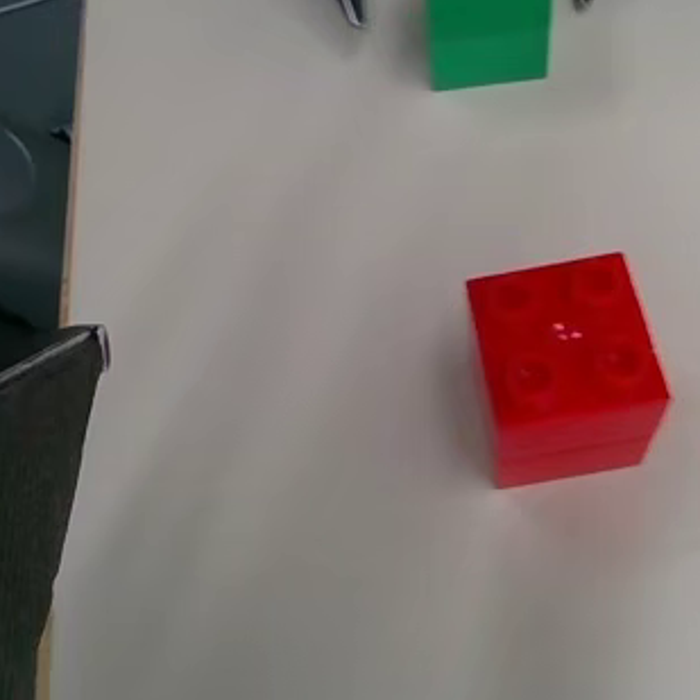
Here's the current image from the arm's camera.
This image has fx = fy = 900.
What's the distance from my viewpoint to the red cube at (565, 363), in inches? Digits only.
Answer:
6.2
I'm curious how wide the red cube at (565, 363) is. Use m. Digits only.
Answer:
0.031
